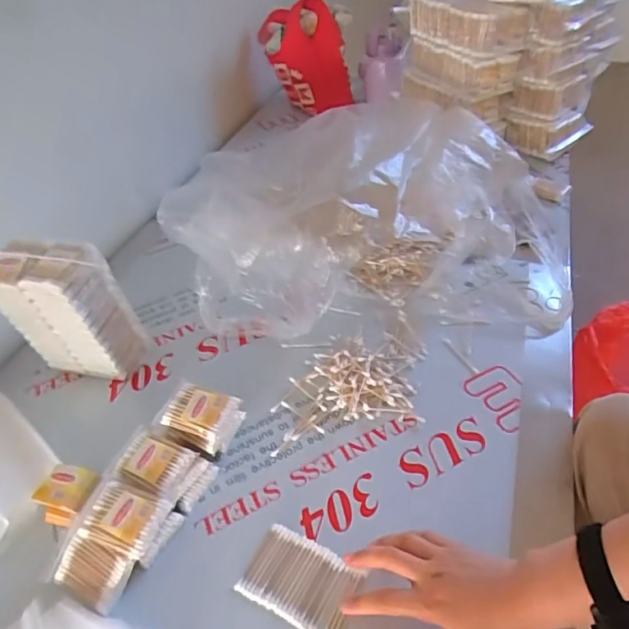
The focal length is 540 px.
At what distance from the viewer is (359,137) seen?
76.8 cm

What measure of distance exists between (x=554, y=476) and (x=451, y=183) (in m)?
0.43

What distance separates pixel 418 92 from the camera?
41.48 inches

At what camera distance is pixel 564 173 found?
1002 millimetres

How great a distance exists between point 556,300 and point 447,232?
19.7cm

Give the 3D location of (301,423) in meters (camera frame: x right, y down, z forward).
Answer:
(-0.012, 0.132, 0.672)

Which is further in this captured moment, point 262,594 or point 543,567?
point 262,594

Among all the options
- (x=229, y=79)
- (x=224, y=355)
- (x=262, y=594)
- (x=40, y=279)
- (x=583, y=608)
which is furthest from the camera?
(x=229, y=79)

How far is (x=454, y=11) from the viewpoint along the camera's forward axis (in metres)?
0.85

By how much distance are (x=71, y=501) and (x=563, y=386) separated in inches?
23.32

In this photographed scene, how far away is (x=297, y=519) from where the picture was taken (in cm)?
58.9

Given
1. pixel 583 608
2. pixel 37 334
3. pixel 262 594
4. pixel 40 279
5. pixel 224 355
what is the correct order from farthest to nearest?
pixel 224 355 > pixel 37 334 > pixel 40 279 > pixel 262 594 > pixel 583 608

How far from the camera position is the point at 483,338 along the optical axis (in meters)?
0.73

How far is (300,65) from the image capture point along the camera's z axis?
1.22 meters

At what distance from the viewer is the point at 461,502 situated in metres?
0.58

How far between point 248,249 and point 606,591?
49.3 cm

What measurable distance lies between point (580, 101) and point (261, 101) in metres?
0.73

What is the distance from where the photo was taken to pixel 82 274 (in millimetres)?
635

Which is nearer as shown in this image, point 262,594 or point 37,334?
point 262,594

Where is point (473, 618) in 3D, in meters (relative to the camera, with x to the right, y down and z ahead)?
(0.131, 0.246, 0.437)

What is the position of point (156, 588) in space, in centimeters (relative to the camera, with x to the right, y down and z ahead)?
(-14.9, 26.3, 55.0)

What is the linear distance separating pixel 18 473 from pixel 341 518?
0.38 meters

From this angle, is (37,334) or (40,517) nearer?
(40,517)
